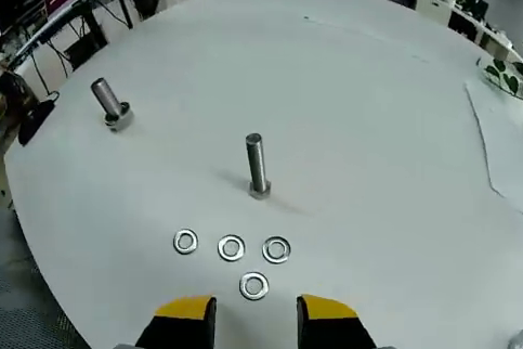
Does the small metal washer at [248, 275] measure less than 4 centimeters from side to side? Answer yes or no.
Yes
